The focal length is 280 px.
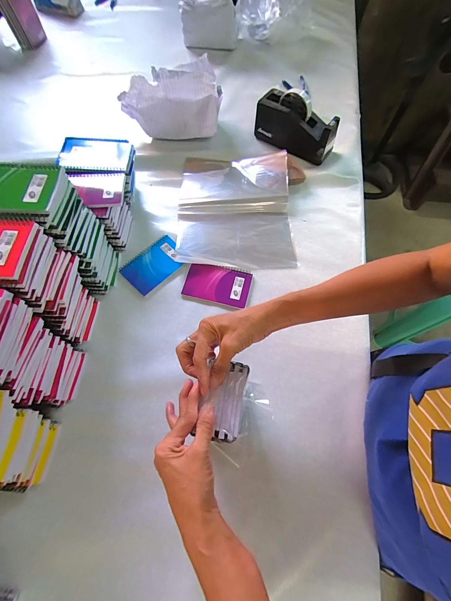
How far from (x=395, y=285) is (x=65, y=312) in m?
0.47

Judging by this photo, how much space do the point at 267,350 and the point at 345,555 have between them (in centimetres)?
31.0

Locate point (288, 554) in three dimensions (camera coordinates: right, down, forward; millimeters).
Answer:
(88, 358, 390)

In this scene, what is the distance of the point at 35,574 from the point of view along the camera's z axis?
37.8 centimetres

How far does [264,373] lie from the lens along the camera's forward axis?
19.64 inches

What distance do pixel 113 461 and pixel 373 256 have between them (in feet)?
5.81

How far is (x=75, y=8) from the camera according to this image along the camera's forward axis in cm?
106.9

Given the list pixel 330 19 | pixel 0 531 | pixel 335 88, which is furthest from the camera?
pixel 330 19

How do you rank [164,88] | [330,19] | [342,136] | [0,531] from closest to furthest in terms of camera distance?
1. [0,531]
2. [164,88]
3. [342,136]
4. [330,19]

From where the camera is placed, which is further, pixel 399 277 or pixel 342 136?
pixel 342 136

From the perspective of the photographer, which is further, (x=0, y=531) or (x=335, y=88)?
(x=335, y=88)

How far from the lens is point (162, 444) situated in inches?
12.12

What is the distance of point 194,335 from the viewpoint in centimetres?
37.7

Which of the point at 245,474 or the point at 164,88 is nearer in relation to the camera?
the point at 245,474

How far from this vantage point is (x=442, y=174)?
5.611 ft

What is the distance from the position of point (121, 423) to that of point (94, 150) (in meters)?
0.55

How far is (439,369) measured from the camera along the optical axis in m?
0.28

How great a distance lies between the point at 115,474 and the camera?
0.44 m

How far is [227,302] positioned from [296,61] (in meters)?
0.94

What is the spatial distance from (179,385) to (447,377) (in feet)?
1.23

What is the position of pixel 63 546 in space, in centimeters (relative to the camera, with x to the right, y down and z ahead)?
(-22.9, 34.8, 39.0)

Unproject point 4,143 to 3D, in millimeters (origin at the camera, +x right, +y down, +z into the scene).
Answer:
(-639, -452, 797)

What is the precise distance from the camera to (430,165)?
1.70 m
